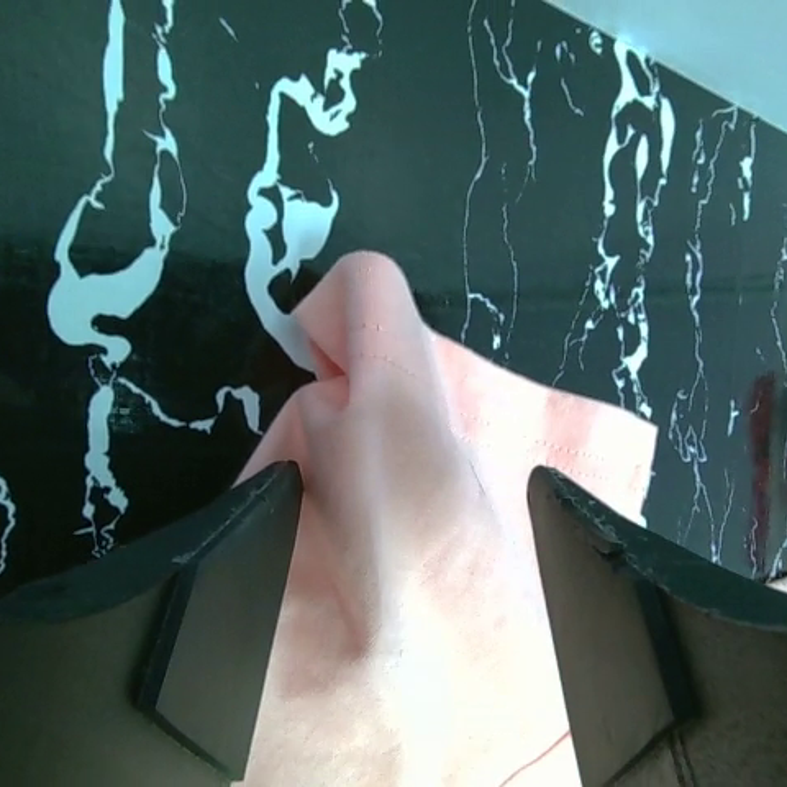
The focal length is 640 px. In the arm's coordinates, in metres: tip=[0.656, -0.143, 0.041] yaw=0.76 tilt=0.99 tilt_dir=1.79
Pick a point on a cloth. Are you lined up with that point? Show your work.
Cloth: at (412, 676)
Going straight down, the gripper lands at: (396, 479)
Error right in the image ≈ 0.009 m
Error up in the image ≈ -0.054 m
Image right, in the arm's axes = (cos(yaw), sin(yaw)) = (cos(0.76), sin(0.76)) = (0.725, 0.689)
Image up, in the arm's axes = (-sin(yaw), cos(yaw)) = (-0.689, 0.725)
Move = error right · image right + error up · image up = 0.009 · (0.725, 0.689) + (-0.054) · (-0.689, 0.725) = (0.044, -0.033) m
New position = tip + move = (0.656, -0.143) + (0.044, -0.033) = (0.700, -0.176) m
Length of the move = √(0.044² + (-0.033)²) = 0.055 m
Lined up (within 0.02 m)? 0.055 ≥ 0.02, so no
